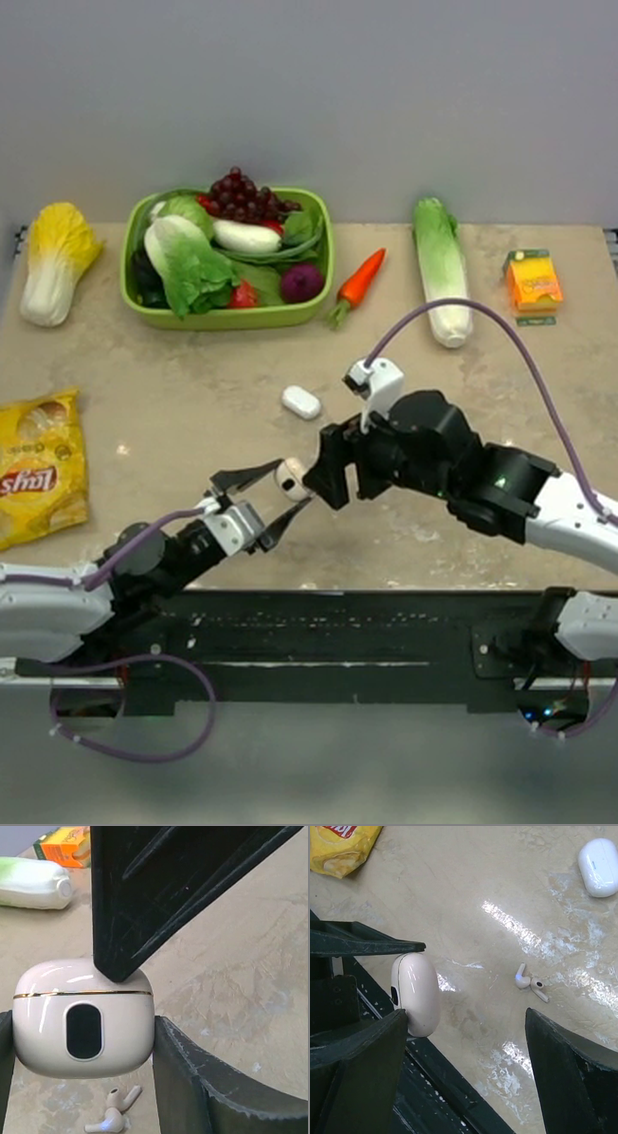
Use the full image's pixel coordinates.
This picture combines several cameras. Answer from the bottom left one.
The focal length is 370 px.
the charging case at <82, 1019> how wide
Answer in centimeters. roughly 5.1 centimeters
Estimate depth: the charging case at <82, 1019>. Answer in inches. Maybe 5.0 inches.
